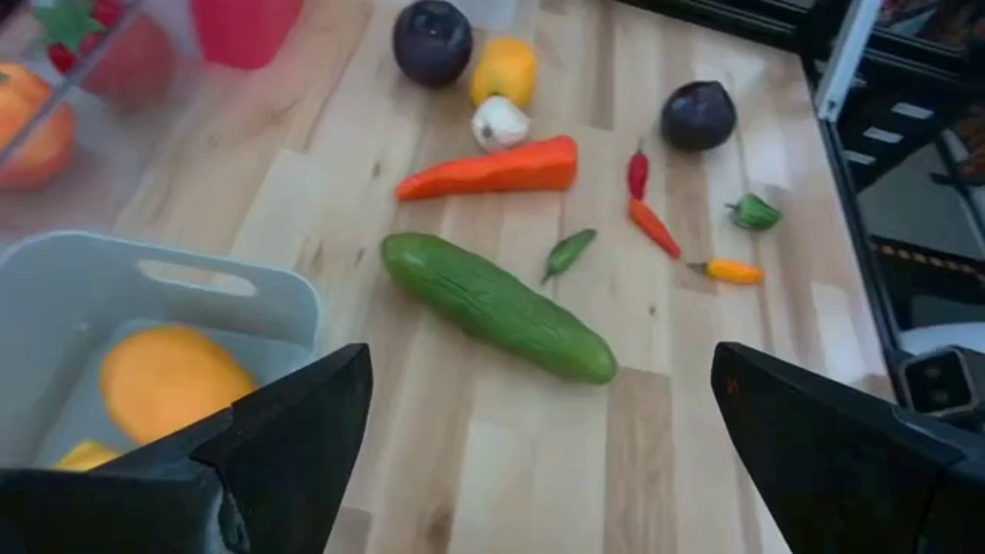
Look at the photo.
the red pepper located at (637,171) horizontal side vs hand	right
tool tip to the dark green vegetable located at (570,248)	266 millimeters
forward distance from the fingertips along the approach axis to the cucumber located at (470,291)	188 millimeters
the cucumber located at (470,291) L/R of the gripper	left
forward TCP travel left to the red pepper located at (637,171)	335 millimeters
